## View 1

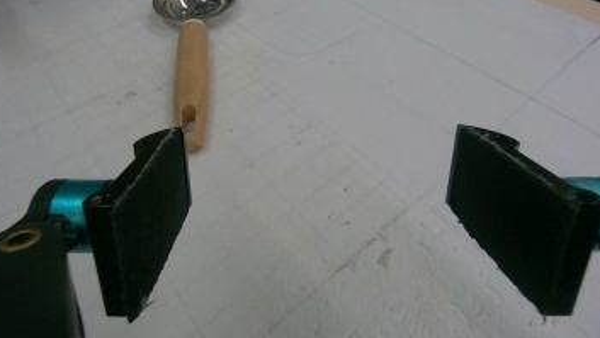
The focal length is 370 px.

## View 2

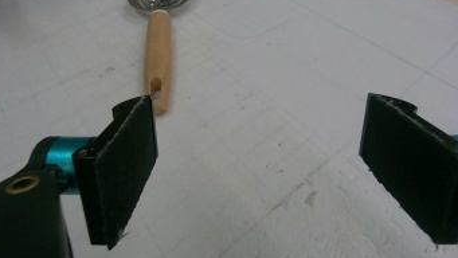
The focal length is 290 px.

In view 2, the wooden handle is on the left.
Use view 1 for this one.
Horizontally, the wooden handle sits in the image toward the left.
